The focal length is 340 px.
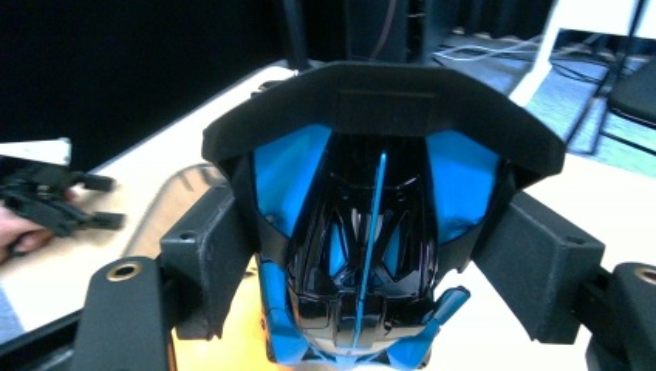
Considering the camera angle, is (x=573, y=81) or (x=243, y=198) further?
(x=573, y=81)

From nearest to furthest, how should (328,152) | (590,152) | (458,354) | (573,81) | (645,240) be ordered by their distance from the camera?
(328,152)
(458,354)
(645,240)
(590,152)
(573,81)

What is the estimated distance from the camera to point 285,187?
0.080 metres

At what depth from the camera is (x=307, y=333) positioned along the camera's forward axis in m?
0.089

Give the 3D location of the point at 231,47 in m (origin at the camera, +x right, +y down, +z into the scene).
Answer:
(-0.376, -0.539, 1.310)

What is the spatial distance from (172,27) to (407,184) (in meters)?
1.227

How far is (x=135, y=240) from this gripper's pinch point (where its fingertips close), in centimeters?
25.6

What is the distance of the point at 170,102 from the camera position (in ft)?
3.689

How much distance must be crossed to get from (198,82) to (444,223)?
4.213 feet

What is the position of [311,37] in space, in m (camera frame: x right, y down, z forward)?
(-0.079, -0.738, 1.683)

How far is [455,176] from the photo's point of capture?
78 mm

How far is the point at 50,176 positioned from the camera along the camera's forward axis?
0.420m

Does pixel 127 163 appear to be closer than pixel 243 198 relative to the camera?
No

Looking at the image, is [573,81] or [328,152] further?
[573,81]

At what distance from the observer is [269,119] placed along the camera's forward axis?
6.7 centimetres

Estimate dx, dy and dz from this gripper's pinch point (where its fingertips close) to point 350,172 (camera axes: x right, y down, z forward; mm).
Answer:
(-4, -9, -35)

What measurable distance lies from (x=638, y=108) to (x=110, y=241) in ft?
3.656

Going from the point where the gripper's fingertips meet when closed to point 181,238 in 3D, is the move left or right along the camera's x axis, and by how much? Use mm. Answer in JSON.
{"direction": "left", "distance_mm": 39}

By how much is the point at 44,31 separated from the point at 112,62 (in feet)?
0.528

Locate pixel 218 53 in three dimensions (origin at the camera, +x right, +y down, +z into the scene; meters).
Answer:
(-0.408, -0.496, 1.261)

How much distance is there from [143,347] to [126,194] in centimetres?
55.5

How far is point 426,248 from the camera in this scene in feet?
0.267

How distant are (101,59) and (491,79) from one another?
162.0cm

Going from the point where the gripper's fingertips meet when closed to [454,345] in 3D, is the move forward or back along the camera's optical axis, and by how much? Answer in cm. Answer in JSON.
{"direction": "forward", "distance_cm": 20.3}

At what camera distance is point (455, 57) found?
1838mm

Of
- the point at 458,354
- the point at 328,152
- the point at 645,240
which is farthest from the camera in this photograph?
the point at 645,240

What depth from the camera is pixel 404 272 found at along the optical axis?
0.083m
